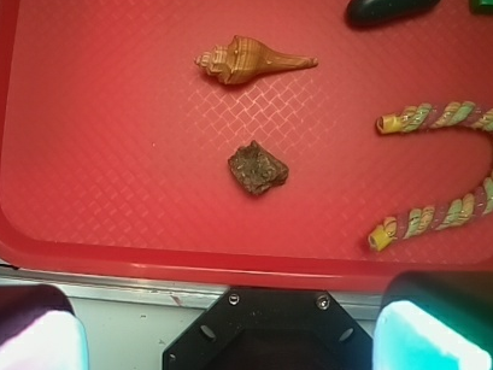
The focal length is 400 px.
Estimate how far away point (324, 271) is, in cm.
26.5
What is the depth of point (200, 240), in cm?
28.0
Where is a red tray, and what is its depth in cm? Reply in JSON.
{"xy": [21, 112], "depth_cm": 29.3}
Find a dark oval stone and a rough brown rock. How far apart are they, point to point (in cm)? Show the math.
Dark oval stone: pixel (392, 3), depth: about 27.4 cm
Rough brown rock: pixel (257, 169), depth: about 27.0 cm
Difference in the image plane: about 15.1 cm
Depth difference = 27.4 - 27.0 = 0.4 cm
Straight-line distance = sqrt(difference in the image plane^2 + depth difference^2) = sqrt(15.1^2 + 0.4^2) = 15.1 cm
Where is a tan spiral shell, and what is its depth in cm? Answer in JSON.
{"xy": [248, 62], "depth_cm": 26.5}
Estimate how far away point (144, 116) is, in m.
0.290
